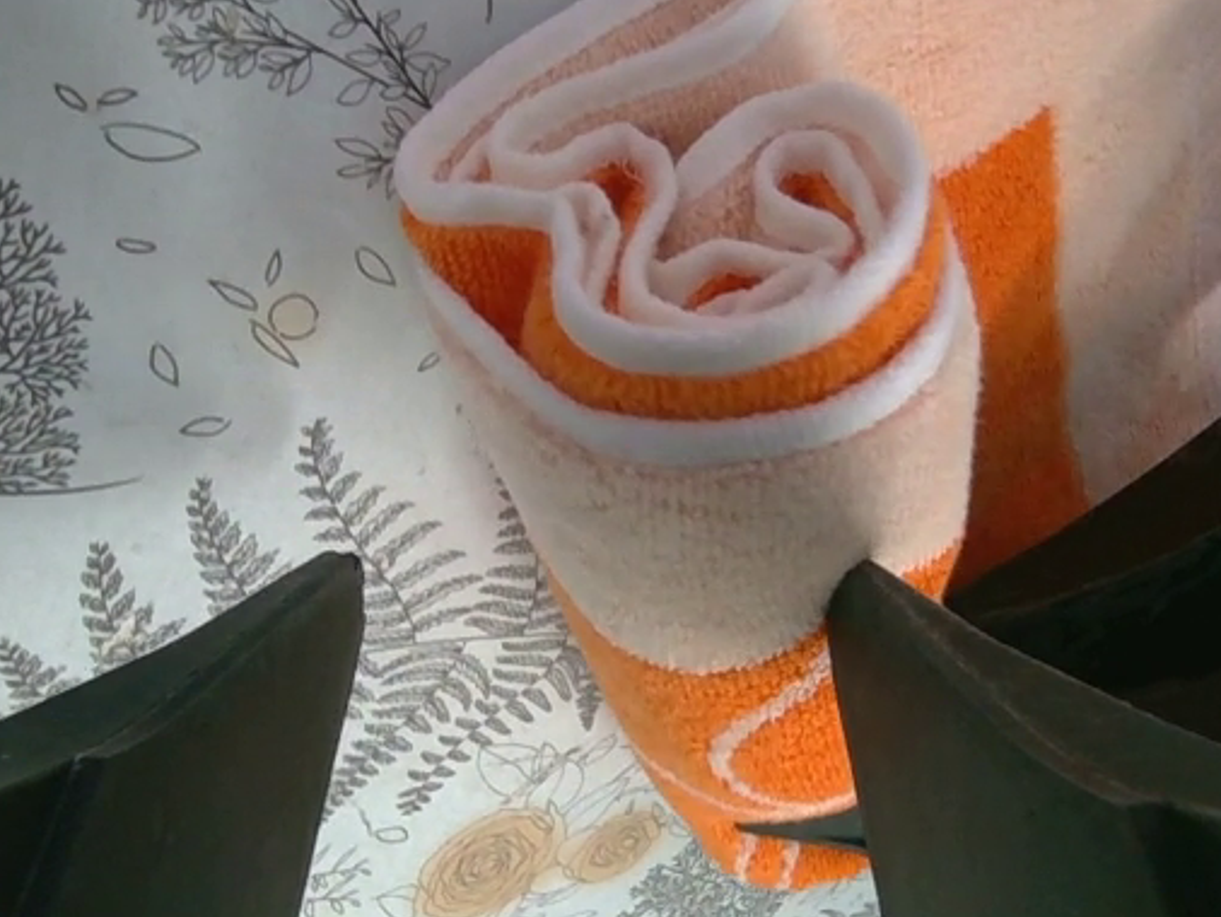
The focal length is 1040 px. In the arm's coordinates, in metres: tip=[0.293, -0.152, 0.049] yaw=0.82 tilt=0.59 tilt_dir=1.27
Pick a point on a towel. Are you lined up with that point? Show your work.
Towel: at (836, 206)
Spot straight below the gripper: (592, 576)
Error right in the image ≈ 0.029 m
Error up in the image ≈ 0.053 m
Image right, in the arm's axes = (cos(yaw), sin(yaw)) = (cos(0.82), sin(0.82)) = (0.682, 0.731)
Image up, in the arm's axes = (-sin(yaw), cos(yaw)) = (-0.731, 0.682)
Move = error right × image right + error up × image up = 0.029 × (0.682, 0.731) + 0.053 × (-0.731, 0.682) = (-0.019, 0.057) m
Goal = tip + move = (0.293, -0.152) + (-0.019, 0.057) = (0.274, -0.095) m
Distance to move = √((-0.019)² + 0.057²) = 0.060 m
Lined up (within 0.02 m)? 0.060 ≥ 0.02, so no
